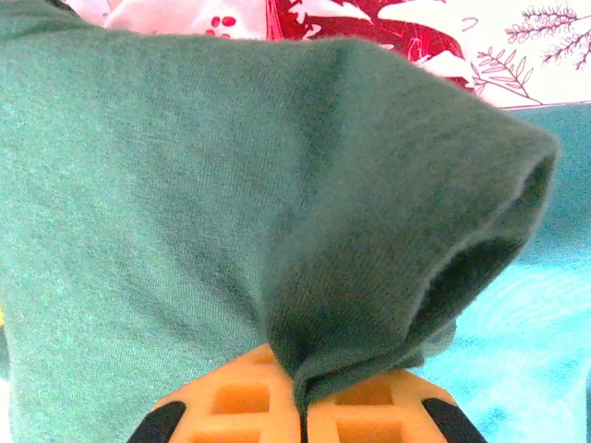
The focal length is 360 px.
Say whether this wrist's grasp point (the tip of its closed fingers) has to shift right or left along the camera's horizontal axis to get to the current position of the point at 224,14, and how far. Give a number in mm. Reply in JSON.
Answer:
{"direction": "left", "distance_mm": 39}

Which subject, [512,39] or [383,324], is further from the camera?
[512,39]

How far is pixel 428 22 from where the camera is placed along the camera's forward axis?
0.519ft

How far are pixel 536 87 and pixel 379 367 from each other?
144 millimetres

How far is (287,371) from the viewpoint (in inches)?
2.88

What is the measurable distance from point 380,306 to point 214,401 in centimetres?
3.5

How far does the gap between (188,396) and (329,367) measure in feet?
0.09

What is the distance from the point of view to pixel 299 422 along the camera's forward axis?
5.8 cm

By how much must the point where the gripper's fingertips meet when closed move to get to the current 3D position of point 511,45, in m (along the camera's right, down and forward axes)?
(0.089, -0.110, 0.058)

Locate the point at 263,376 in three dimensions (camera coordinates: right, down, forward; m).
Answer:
(-0.007, 0.031, 0.072)

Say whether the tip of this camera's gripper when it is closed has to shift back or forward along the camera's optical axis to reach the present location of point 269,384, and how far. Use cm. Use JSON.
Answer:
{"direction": "back", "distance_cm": 2.4}

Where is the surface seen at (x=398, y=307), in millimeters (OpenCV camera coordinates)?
(19, 17, 70)

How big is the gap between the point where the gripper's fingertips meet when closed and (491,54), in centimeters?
14.8

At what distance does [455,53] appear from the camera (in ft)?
0.51

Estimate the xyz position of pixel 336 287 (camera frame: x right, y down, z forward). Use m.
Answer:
(0.008, 0.014, 0.074)

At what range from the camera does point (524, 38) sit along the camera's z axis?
0.491ft

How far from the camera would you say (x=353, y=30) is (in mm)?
164

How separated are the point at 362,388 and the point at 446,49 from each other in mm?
148

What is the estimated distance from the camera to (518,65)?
0.15 m

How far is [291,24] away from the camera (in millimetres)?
172

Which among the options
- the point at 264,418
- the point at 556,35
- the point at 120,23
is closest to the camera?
the point at 264,418

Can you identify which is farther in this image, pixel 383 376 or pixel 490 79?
pixel 490 79

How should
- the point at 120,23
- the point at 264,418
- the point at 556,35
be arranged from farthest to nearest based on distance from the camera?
the point at 120,23, the point at 556,35, the point at 264,418

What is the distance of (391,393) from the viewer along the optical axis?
66mm

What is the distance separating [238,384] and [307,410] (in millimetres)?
16

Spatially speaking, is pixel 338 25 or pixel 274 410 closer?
pixel 274 410
